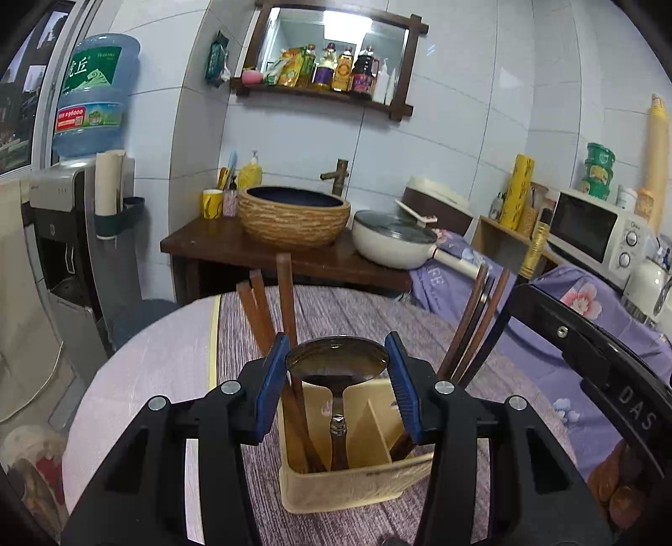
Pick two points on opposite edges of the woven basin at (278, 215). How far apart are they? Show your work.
True span ~ 33.5 cm
Edges: (238, 210), (345, 225)
Span in the image = sqrt((345 - 238)**2 + (225 - 210)**2) = 108 px
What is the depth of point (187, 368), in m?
0.306
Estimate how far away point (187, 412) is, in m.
0.067
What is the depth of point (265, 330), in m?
0.134
